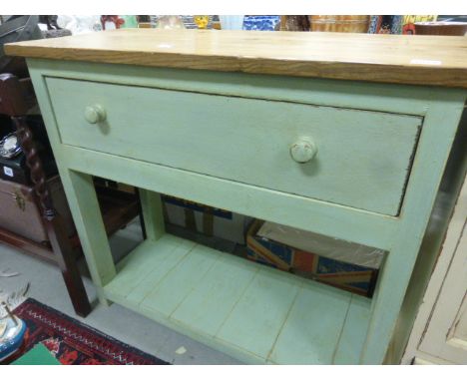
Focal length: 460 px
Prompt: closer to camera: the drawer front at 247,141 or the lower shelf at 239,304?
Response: drawer front

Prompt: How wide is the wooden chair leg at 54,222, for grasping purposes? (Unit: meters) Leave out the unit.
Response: 0.041

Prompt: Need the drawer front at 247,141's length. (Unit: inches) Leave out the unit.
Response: 29.1

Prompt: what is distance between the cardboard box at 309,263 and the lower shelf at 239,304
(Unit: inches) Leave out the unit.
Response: 11.6

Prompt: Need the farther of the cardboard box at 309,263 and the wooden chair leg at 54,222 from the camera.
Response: cardboard box

